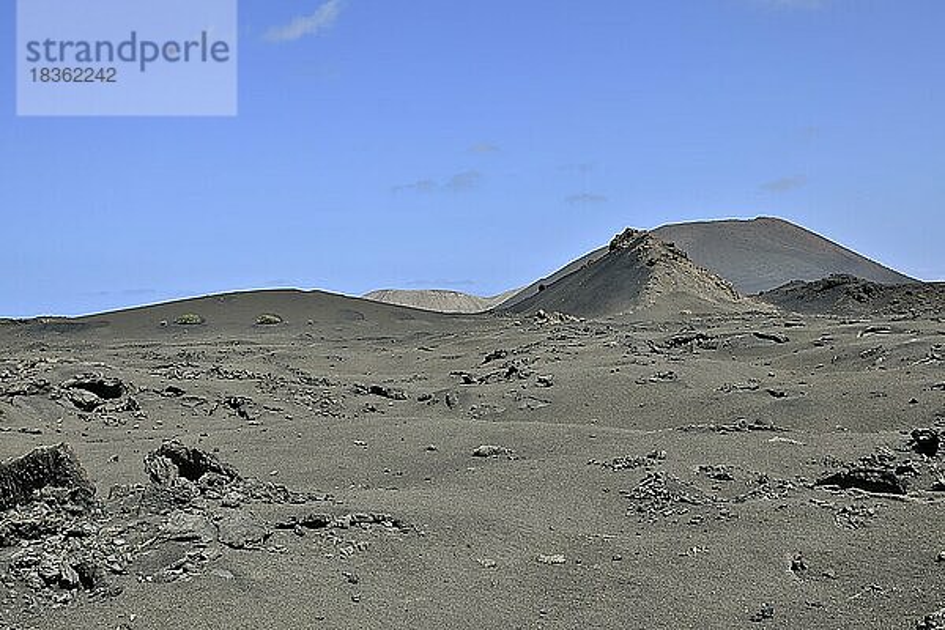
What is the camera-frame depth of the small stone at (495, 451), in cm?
903.1
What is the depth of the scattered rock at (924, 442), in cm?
775.4
